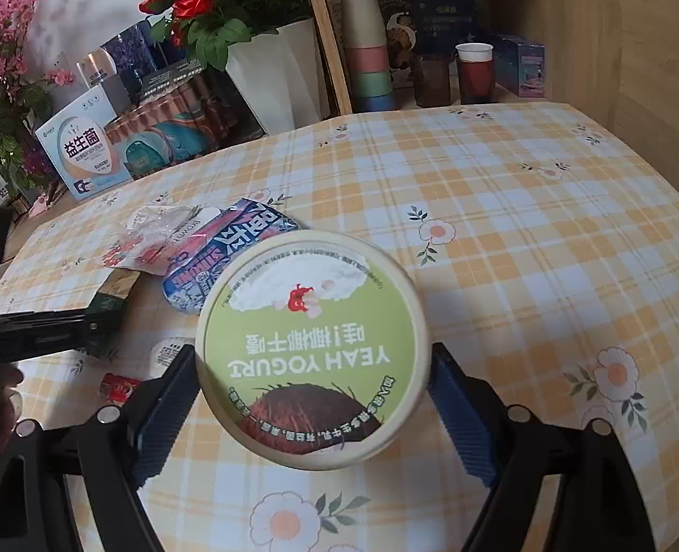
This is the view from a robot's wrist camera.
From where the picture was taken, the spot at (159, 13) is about 331 mm away.
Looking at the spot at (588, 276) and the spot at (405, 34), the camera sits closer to the spot at (588, 276).
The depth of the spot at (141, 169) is 511 mm.
